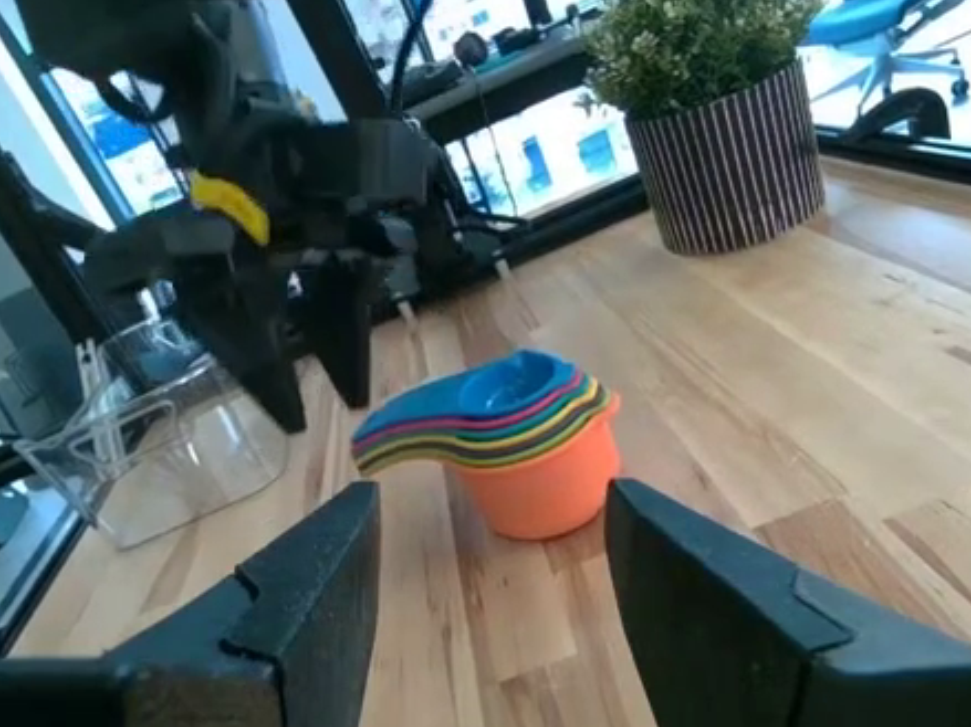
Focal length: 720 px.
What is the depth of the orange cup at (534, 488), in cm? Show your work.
Actual size ~ 7.5 cm
Opposite edges: (484, 512), (616, 450)
Size in the image = sqrt((616 - 484)**2 + (512 - 450)**2) = 146 px
Depth = focal length * actual size / size in the image = 720 * 7.5 / 146 = 37.0 cm
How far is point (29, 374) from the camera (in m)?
1.989
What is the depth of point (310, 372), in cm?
71.9
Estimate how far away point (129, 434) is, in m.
0.496
